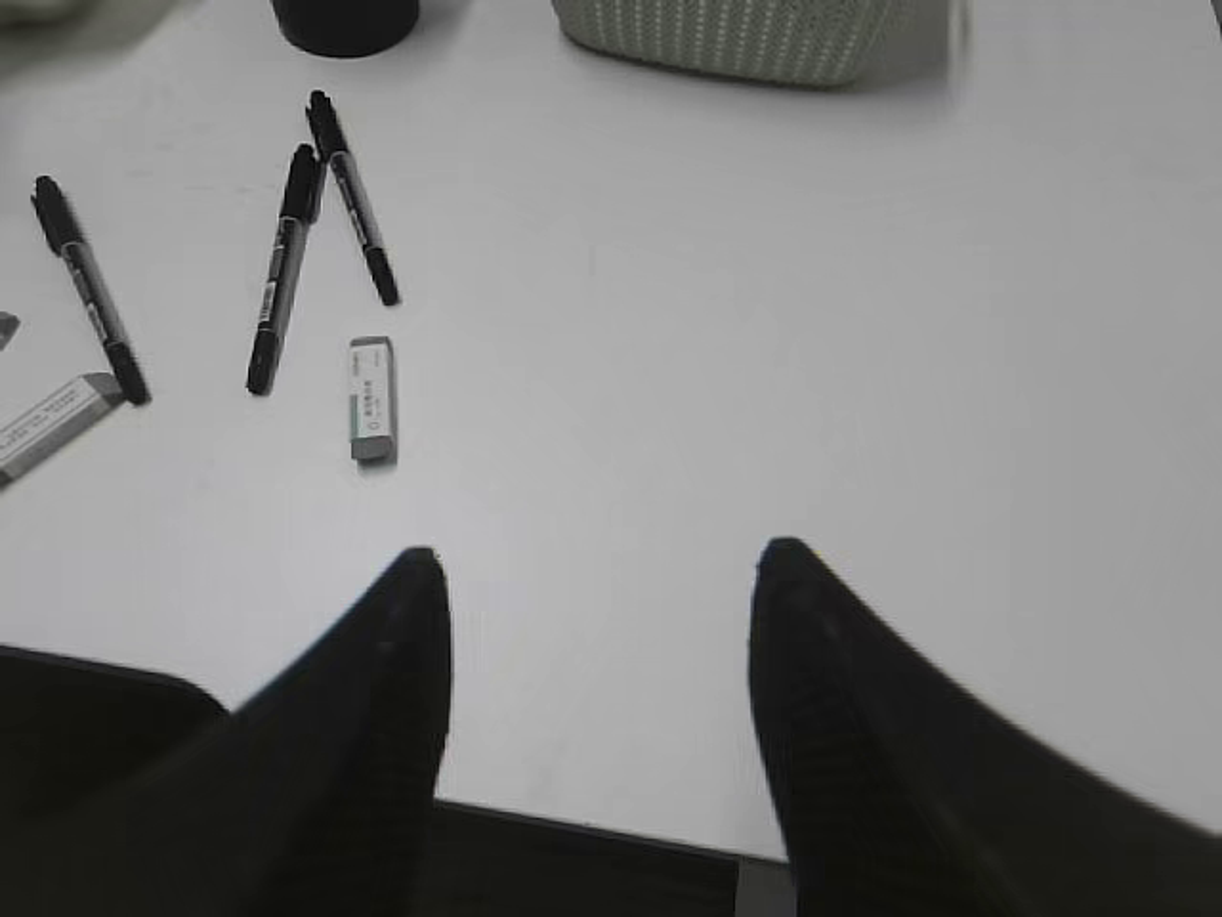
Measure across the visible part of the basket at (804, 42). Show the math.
True size ~ 14.9 cm
Edge pixels: (577, 43), (879, 43)
Apparent size = 879 - 577 = 302 px
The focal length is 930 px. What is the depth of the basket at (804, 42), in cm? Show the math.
Depth = focal length * true size / apparent size = 930 * 14.9 / 302 = 45.9 cm
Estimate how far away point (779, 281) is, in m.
0.411
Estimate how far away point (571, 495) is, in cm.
35.4
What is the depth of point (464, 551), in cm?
34.1
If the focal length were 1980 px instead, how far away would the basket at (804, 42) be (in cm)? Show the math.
Depth = focal length * true size / apparent size = 1980 * 14.9 / 302 = 97.7 cm
